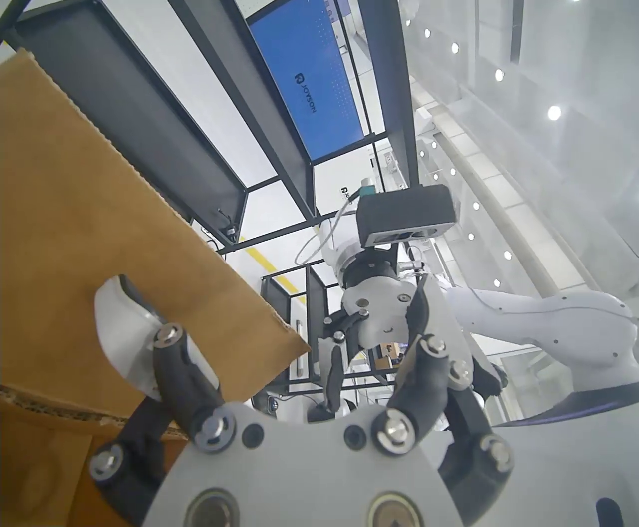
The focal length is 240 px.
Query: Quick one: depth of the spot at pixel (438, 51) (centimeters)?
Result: ~427.3cm
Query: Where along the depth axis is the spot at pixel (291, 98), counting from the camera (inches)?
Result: ~90.8in
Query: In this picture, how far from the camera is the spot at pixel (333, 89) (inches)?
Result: ~88.3in
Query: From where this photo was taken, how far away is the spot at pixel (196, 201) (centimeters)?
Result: ~81.7cm
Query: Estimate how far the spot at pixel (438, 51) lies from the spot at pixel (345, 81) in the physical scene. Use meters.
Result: ~3.836m
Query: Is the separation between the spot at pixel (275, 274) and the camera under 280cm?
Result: yes
